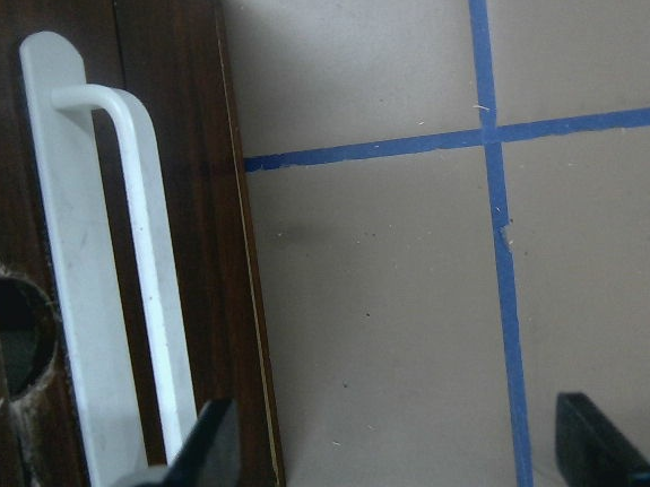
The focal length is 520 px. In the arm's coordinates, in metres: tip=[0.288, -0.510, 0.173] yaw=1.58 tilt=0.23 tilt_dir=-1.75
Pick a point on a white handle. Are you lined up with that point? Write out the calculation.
White handle: at (61, 99)
Where the gripper would land: (435, 294)
Error right in the picture: about -0.119 m
Error up in the picture: about 0.101 m
Picture right, in the arm's axes = (cos(yaw), sin(yaw)) = (cos(1.58), sin(1.58)) = (-0.009, 1.000)
Picture up, in the arm's axes = (-sin(yaw), cos(yaw)) = (-1.000, -0.009)
Move = error right * picture right + error up * picture up = -0.119 * (-0.009, 1.000) + 0.101 * (-1.000, -0.009) = (-0.100, -0.120) m
Goal = tip + move = (0.288, -0.510) + (-0.100, -0.120) = (0.188, -0.630) m
Distance to move = sqrt((-0.100)^2 + (-0.120)^2) = 0.156 m
Lined up (within 0.02 m)? 0.156 >= 0.02, so no
